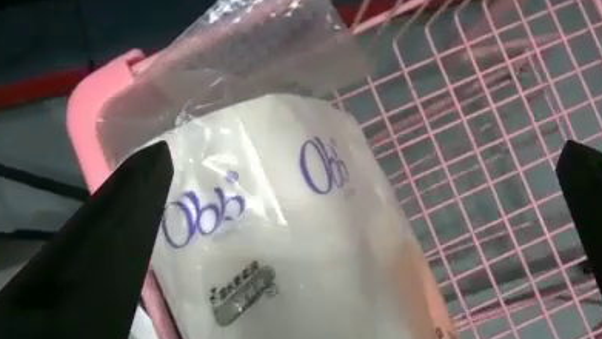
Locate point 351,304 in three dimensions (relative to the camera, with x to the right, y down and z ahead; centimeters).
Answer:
(1.6, 4.4, 16.4)

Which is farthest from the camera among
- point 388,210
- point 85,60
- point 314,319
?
point 85,60

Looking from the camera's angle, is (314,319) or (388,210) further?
(388,210)

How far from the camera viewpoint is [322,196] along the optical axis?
0.169m

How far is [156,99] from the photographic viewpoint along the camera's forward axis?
185mm

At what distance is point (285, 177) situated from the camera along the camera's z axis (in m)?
0.165

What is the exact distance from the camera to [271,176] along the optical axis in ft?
0.538

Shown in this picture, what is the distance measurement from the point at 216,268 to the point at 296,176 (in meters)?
0.039

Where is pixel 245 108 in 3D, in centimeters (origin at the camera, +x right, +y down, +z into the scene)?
(-1.9, -2.0, 16.9)

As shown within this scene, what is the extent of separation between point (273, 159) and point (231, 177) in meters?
0.015

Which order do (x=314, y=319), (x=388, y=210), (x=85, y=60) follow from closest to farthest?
(x=314, y=319) < (x=388, y=210) < (x=85, y=60)

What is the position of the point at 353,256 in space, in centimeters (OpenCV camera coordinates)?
(1.7, 2.9, 17.0)

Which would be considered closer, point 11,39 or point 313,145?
point 313,145

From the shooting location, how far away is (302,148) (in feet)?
0.564

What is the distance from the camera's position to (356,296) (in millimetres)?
166

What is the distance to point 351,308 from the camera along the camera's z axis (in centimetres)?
16.4

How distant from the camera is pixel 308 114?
186 millimetres

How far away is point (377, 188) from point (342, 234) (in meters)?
0.057

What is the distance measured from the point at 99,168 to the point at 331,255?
9.6cm

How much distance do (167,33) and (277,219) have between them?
72.8cm

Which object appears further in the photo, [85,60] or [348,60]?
[85,60]

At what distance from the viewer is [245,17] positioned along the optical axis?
0.601 ft

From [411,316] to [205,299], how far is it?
7.9cm
